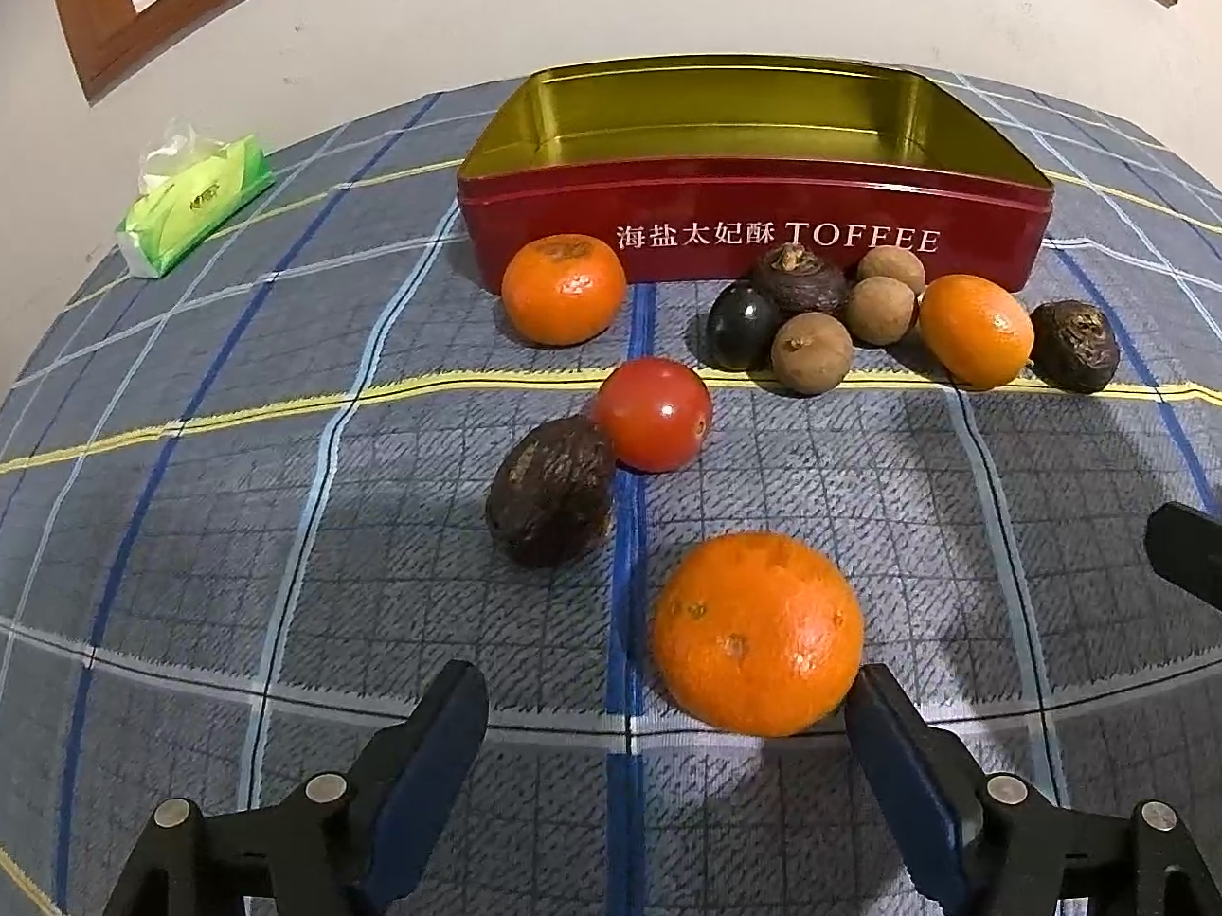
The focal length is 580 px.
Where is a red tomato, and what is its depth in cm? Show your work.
Pixel: (654, 414)
Edges: (625, 363), (685, 465)
Size in pixels = √((685 − 625)² + (465 − 363)²) = 118 px
Physical size ≈ 3.1 cm
Depth = focal length × physical size ÷ size in pixels = 580 × 3.1 ÷ 118 = 15.2 cm
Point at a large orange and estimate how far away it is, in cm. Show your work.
Pixel: (755, 634)
Edges: (650, 619), (862, 647)
Size in pixels = √((862 − 650)² + (647 − 619)²) = 214 px
Physical size ≈ 4.1 cm
Depth = focal length × physical size ÷ size in pixels = 580 × 4.1 ÷ 214 = 11.1 cm
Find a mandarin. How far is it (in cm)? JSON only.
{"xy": [564, 288], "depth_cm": 16.9}
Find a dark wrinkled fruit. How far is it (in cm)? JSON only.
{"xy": [551, 490], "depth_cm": 13.1}
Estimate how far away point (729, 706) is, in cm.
10.4
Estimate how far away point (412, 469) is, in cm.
16.6
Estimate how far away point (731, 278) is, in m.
0.205
